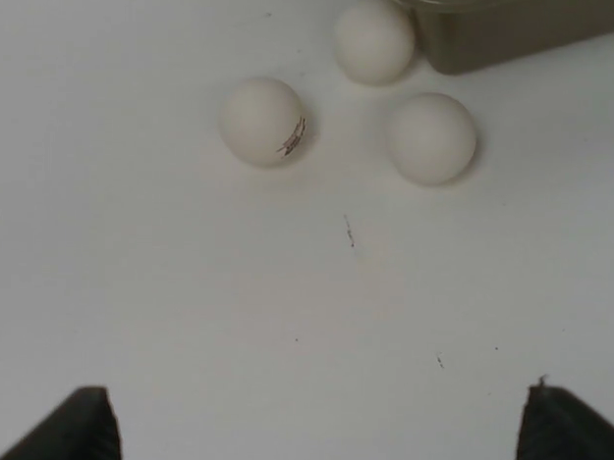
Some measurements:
From this vantage point, how far off is the point at 448,390? Report lengths in cm. No need to be exact.
36 cm.
How much distance separates the camera from the point at 566,277? Report lengths in cm. No need to be exact.
38 cm.
Does the point at 345,59 lie beyond 100 cm of the camera? (yes/no)
No.
how far away is the point at 594,146 from the camera in this shot
Report lengths in cm. No need to be exact.
41 cm.
